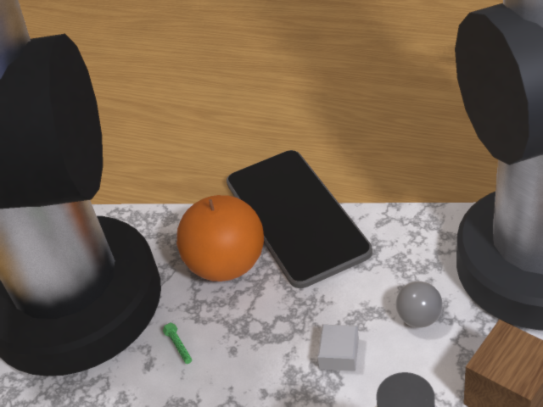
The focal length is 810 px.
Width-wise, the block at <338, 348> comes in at 2.7 centimeters.
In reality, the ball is 3.3 centimeters wide.
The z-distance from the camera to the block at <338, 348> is 58.0 centimeters.
